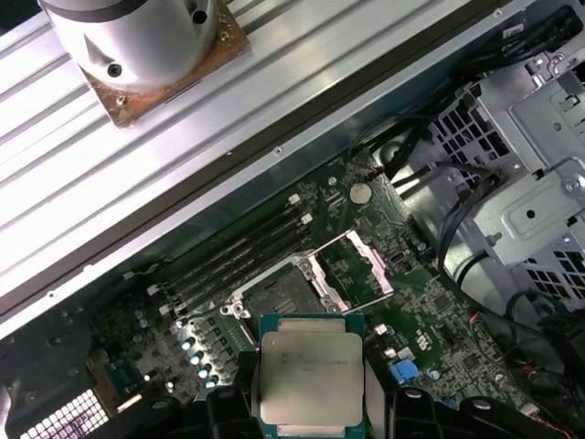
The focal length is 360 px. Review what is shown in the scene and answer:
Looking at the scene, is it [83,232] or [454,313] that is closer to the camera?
[454,313]

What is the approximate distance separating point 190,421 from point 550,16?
29.4 centimetres

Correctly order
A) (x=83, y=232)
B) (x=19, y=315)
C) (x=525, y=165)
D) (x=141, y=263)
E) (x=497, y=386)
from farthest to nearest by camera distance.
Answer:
(x=83, y=232)
(x=497, y=386)
(x=141, y=263)
(x=525, y=165)
(x=19, y=315)

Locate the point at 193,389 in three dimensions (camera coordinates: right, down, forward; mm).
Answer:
(-87, 149, 324)

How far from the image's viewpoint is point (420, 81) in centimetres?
26.4

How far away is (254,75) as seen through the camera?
36.7 cm

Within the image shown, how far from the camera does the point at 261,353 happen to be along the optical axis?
0.496 ft

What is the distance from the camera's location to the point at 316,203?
1.098 ft

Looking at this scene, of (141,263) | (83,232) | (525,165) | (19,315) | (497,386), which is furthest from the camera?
(83,232)

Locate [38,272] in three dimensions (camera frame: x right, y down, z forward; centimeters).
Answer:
(-12.8, 2.5, 18.2)

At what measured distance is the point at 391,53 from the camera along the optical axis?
0.187 metres

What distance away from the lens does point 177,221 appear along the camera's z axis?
0.606 ft

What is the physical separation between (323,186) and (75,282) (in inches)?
8.52

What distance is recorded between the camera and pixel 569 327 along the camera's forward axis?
254mm

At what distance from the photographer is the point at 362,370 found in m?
0.148

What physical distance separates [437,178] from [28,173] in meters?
0.406

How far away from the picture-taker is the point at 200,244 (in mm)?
329

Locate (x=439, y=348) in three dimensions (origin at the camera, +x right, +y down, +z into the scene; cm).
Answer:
(13.4, 11.3, 32.4)

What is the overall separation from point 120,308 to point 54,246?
102mm

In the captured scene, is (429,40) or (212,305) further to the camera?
(212,305)

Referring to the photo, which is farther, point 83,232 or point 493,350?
point 83,232

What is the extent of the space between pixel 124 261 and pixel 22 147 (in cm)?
27.3

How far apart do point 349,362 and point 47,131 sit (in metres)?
0.378
